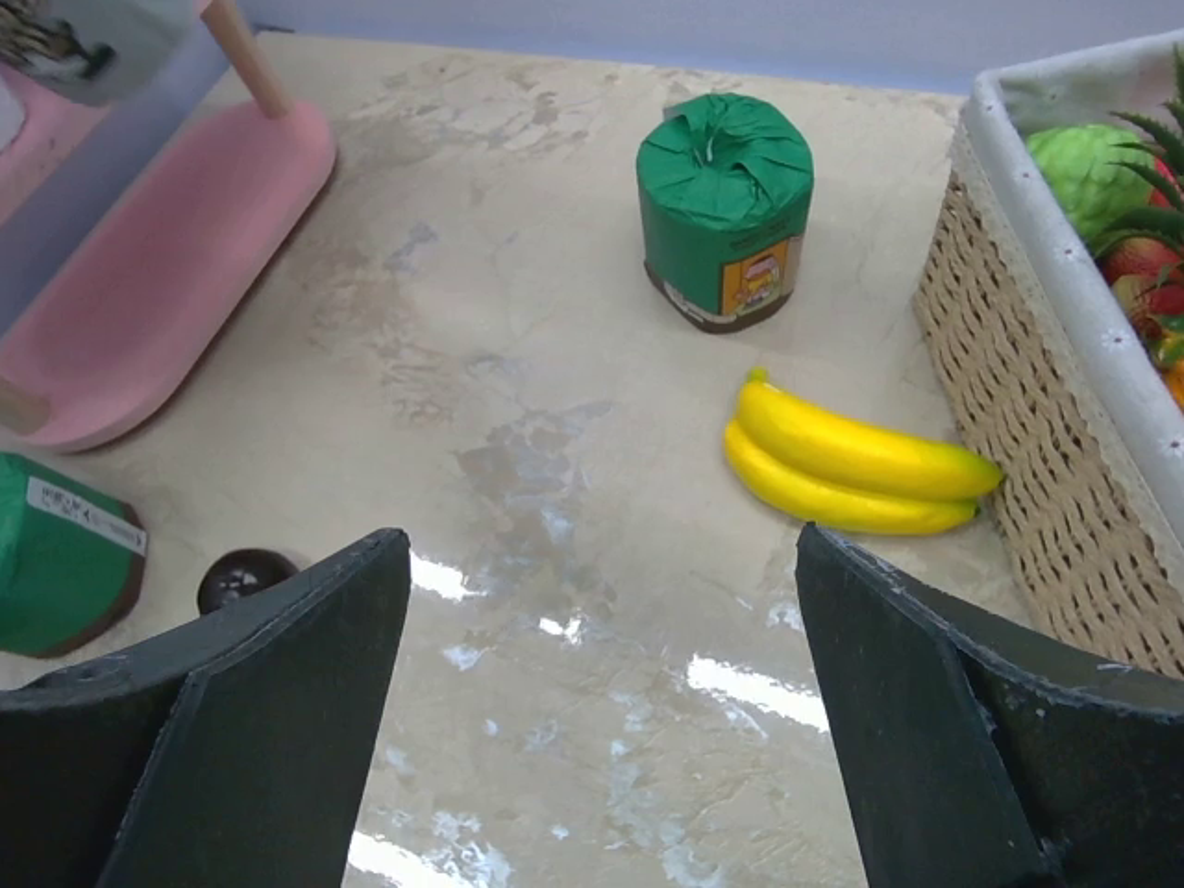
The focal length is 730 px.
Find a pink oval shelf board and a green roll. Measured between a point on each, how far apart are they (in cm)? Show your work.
Pink oval shelf board: pixel (117, 332), depth ~ 59.5 cm
Green roll: pixel (726, 171), depth ~ 45.4 cm
Gap across the image ~ 48.6 cm
Depth gap = 59.5 - 45.4 = 14.1 cm
Distance = sqrt(gap across the image**2 + depth gap**2) = sqrt(48.6**2 + 14.1**2) = 50.6 cm
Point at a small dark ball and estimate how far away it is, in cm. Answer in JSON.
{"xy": [245, 572], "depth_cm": 44.4}
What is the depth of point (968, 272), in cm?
41.6
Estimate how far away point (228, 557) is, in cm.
45.2
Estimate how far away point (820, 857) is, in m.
0.374
